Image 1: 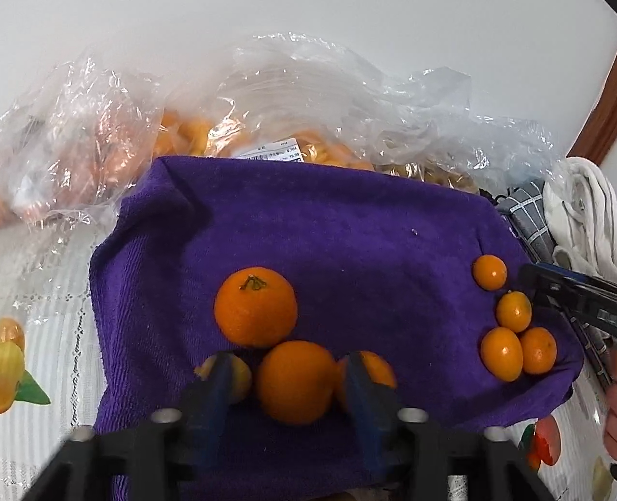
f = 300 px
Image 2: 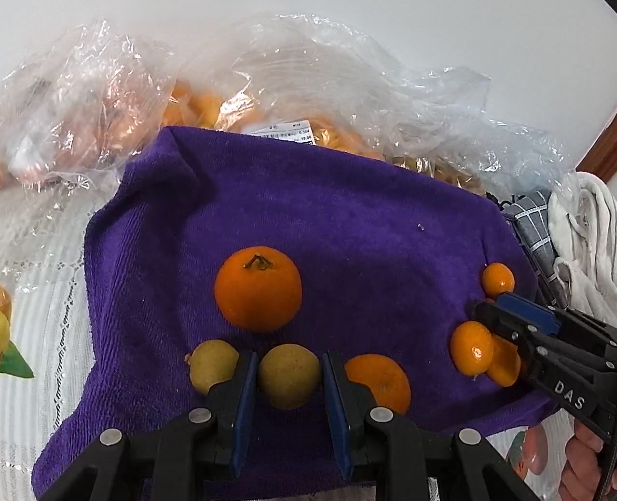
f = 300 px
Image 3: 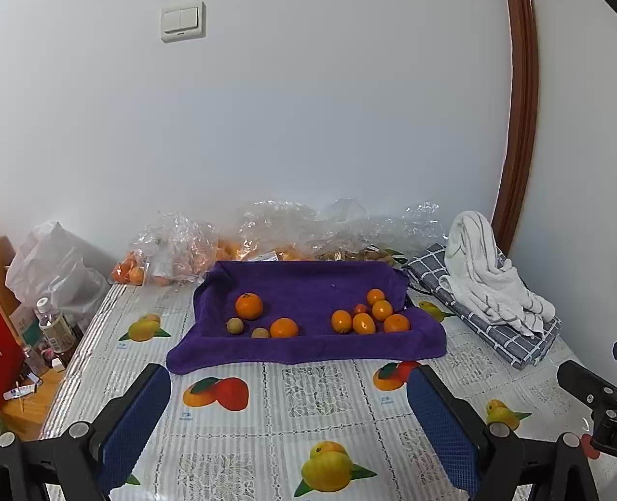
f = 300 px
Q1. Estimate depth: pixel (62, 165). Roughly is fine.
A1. I'd say 0.50 m.

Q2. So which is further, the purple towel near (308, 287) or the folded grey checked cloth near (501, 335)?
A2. The purple towel, it's more distant.

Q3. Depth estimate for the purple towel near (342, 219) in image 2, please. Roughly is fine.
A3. Approximately 0.22 m.

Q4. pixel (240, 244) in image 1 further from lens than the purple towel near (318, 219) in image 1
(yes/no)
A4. no

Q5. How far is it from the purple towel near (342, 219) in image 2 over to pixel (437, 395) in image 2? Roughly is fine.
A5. My estimate is 0.14 m.

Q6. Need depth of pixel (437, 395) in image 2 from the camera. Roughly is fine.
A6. Its depth is about 0.15 m.

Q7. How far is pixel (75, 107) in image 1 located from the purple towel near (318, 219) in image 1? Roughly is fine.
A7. Roughly 0.22 m in a straight line.

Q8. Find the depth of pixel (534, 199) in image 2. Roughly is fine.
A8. Approximately 0.33 m.

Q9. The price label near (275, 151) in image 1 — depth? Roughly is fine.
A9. Looks like 0.23 m.

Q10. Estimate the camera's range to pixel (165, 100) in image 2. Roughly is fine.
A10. Depth: 0.18 m.

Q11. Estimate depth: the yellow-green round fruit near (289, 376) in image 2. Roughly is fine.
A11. Depth: 0.10 m.

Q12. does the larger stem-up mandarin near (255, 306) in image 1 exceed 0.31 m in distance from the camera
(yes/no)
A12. no

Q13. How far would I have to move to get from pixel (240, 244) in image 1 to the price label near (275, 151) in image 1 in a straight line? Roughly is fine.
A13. About 0.09 m.

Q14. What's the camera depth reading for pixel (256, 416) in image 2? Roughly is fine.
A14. The depth is 0.12 m.

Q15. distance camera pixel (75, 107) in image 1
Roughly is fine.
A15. Depth: 0.15 m.

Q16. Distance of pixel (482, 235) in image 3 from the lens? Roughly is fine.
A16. I'd say 0.49 m.

